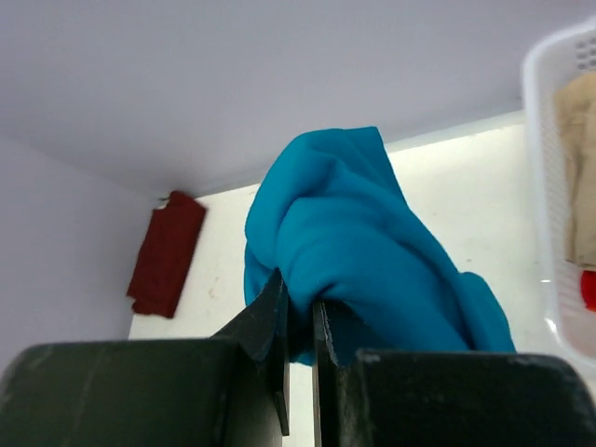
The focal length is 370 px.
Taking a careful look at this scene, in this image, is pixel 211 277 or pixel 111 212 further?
pixel 111 212

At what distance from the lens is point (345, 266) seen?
115 millimetres

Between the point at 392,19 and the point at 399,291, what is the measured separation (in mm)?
373

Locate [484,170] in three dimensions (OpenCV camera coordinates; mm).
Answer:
(243, -79, 495)

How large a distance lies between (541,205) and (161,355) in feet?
1.306

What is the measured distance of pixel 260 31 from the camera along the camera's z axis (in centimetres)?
43.0

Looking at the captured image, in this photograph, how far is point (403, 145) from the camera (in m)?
0.584

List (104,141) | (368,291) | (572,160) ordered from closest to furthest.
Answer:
(368,291), (572,160), (104,141)

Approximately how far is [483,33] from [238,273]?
1.840 ft

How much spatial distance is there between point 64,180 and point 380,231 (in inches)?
37.64

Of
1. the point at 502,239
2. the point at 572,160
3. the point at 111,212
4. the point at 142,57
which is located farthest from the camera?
the point at 111,212

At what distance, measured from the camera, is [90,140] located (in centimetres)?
74.4

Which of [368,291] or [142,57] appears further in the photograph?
[142,57]

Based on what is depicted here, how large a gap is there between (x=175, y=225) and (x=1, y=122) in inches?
15.29

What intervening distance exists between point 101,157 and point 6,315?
0.385 metres

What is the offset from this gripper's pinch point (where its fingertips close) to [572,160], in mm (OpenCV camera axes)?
(279, -90, 228)

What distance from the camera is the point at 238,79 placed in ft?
1.687

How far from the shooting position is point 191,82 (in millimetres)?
534

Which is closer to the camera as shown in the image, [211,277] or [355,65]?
[355,65]

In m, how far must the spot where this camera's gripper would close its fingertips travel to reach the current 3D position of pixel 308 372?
0.471

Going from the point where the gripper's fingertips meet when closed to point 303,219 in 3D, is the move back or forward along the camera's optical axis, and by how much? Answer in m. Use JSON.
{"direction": "back", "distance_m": 0.020}

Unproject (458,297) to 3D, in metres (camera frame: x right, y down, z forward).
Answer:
(0.058, 0.026, 0.137)

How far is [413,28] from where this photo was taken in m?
0.401

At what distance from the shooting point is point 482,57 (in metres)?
0.425

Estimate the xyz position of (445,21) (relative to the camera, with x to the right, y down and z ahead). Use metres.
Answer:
(0.150, -0.222, 0.387)

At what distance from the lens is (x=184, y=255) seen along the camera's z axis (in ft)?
2.744

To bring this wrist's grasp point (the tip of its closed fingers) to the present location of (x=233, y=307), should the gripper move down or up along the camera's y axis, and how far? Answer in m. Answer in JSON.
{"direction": "down", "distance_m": 0.136}
